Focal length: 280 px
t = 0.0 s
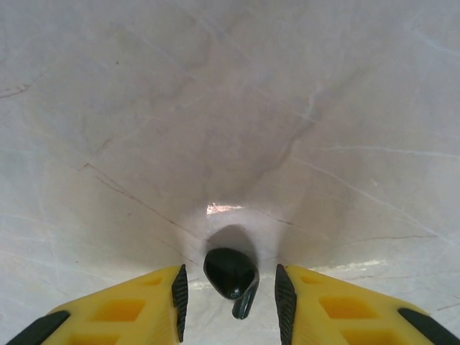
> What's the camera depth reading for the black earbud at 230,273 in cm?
I'd estimate 8.7 centimeters.
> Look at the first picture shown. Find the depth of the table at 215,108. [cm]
The depth is 7.1 centimeters.
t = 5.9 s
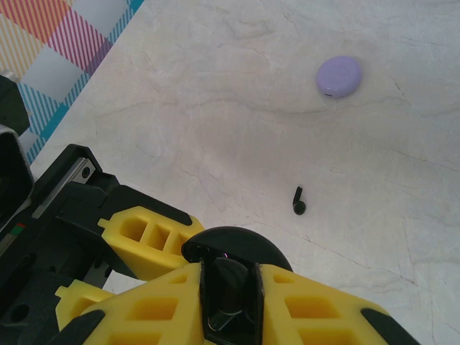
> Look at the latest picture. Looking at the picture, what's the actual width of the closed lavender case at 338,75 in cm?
About 5.1 centimeters, judging by the image.
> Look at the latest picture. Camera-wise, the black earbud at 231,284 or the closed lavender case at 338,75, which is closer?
The closer one is the black earbud.
